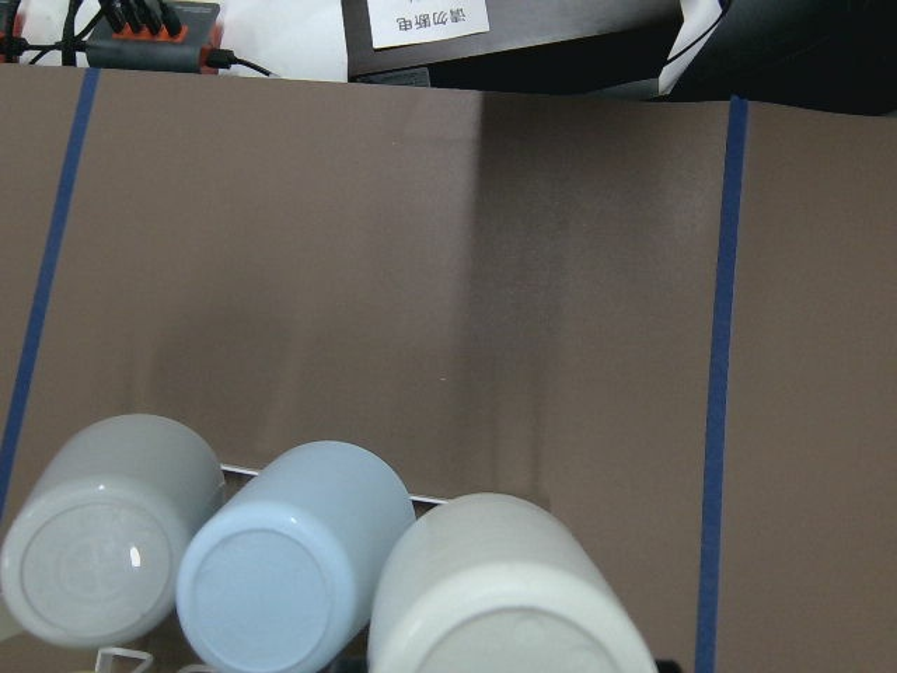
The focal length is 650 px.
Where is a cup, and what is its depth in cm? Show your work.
Pixel: (107, 522)
Opposite edges: (30, 494), (178, 562)
Size in the image = sqrt((178 - 30)^2 + (562 - 494)^2) = 163 px
Physical size ≈ 5.3 cm
Distance from the camera = focal length * physical size / size in the image = 650 * 5.3 / 163 = 21.1 cm
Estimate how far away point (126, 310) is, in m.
0.386
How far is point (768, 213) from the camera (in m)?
0.370
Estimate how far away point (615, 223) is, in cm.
37.5
